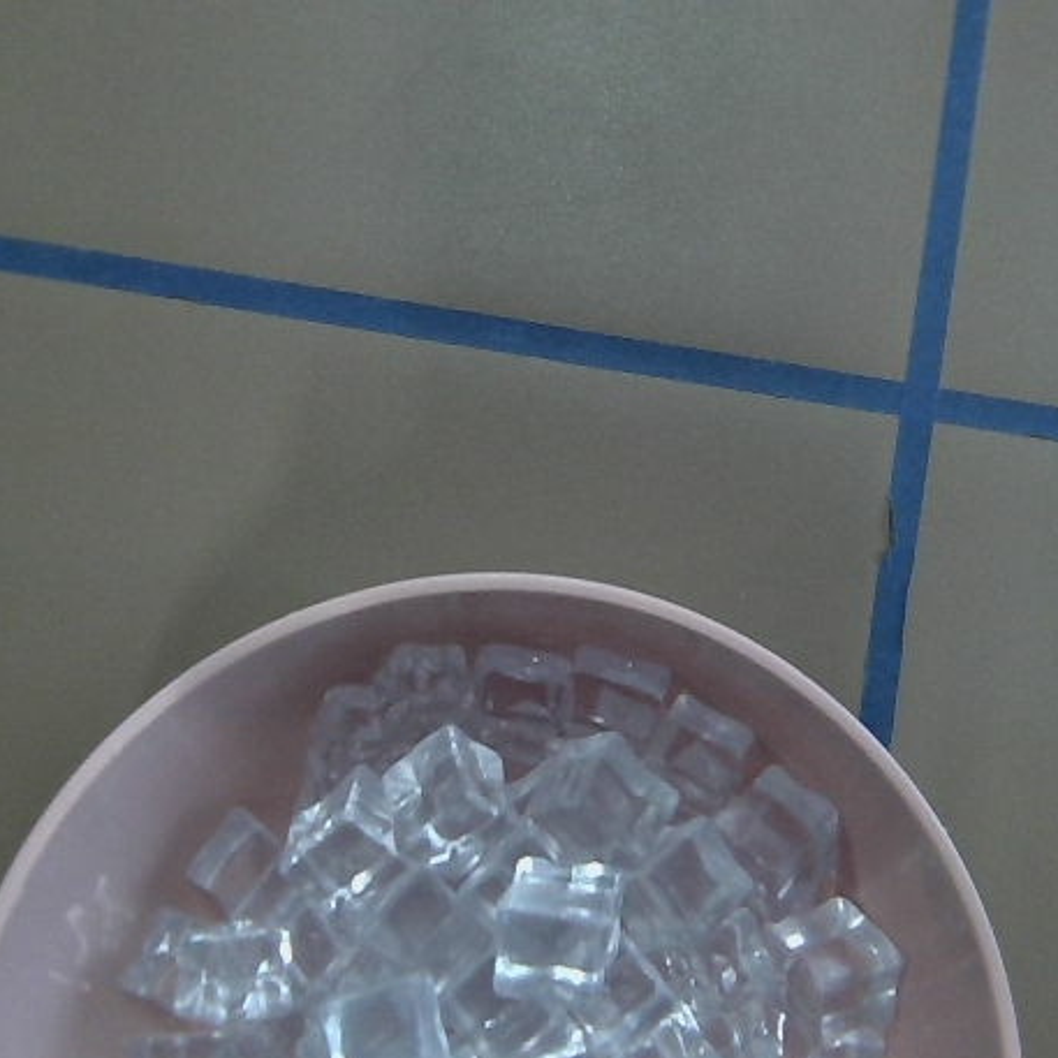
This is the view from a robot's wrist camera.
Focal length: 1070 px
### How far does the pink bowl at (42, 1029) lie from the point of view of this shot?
8.7 inches, roughly.

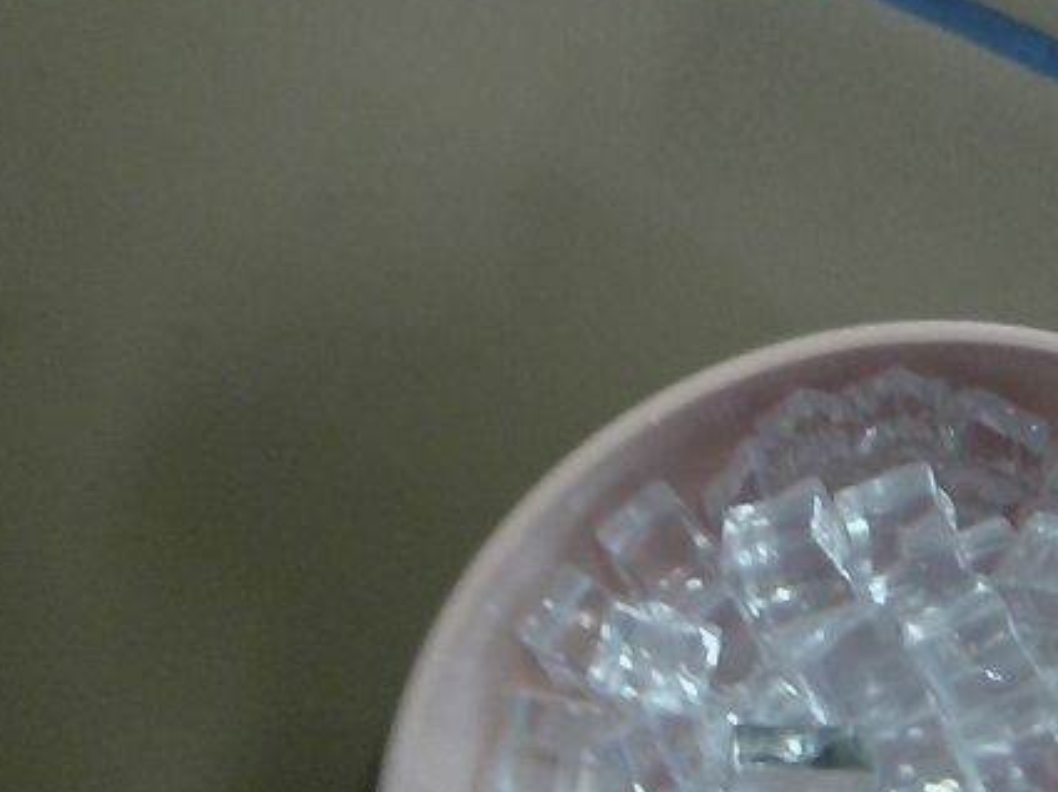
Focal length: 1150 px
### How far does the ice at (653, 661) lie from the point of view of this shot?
9.5 inches, roughly.

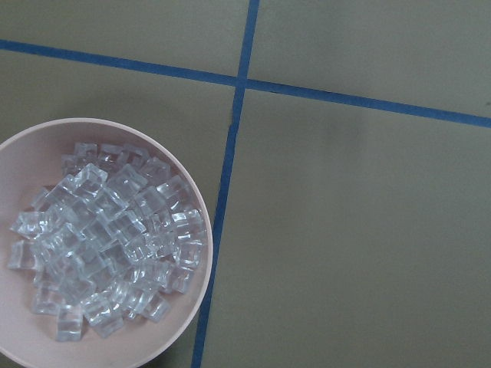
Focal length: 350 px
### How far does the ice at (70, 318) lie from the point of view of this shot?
12.3 inches, roughly.

